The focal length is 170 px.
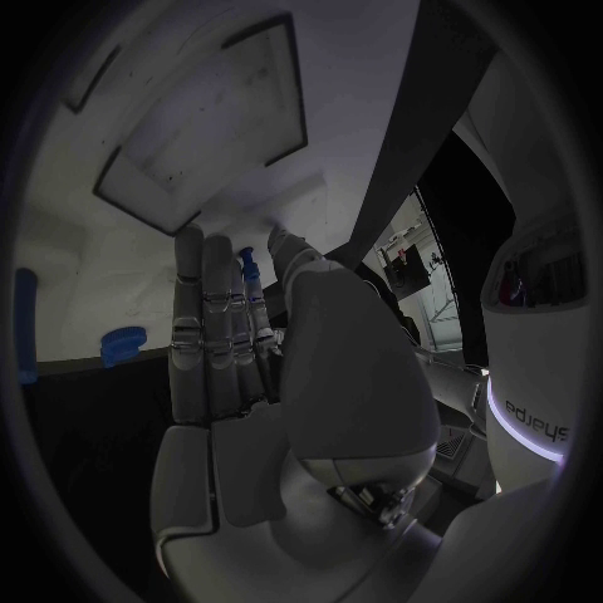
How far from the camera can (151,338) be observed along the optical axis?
201 mm

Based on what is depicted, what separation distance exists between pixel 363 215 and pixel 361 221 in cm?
1.6

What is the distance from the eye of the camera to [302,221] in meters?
0.14

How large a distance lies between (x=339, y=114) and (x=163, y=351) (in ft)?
1.39

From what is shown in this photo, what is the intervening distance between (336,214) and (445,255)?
1257 millimetres

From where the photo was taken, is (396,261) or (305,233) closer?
(305,233)

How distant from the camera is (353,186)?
0.408 ft

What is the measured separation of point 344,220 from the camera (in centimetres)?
17.8

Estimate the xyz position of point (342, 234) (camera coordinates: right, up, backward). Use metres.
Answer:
(0.061, 0.071, -0.214)

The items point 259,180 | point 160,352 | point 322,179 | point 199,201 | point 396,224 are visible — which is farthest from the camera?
point 396,224

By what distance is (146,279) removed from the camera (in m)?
0.10

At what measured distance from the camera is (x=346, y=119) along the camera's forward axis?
6.5 centimetres

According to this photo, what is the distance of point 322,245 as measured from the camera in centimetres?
21.1

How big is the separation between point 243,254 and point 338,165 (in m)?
0.09

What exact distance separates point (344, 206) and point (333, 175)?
5.2cm

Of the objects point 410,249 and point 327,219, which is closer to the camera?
point 327,219

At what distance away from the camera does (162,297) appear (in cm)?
12.6

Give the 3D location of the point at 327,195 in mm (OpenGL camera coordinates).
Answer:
(24, 65, -119)

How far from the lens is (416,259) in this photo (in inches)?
53.18

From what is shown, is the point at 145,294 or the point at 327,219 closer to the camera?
the point at 145,294

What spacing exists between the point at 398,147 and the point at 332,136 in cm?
6.9

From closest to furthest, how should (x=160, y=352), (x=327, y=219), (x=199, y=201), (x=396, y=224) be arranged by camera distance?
(x=199, y=201) → (x=327, y=219) → (x=160, y=352) → (x=396, y=224)

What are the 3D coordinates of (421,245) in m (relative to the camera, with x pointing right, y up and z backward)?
(1.581, 0.560, -1.759)
